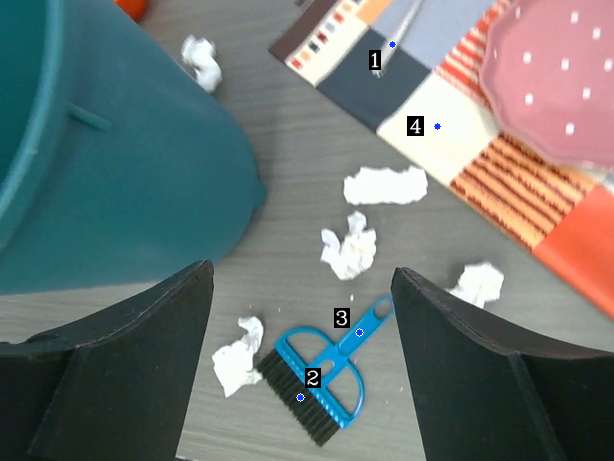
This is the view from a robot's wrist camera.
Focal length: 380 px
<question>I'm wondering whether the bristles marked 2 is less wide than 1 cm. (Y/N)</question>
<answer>N.</answer>
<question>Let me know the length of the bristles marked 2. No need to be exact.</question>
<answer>Roughly 10 cm.</answer>
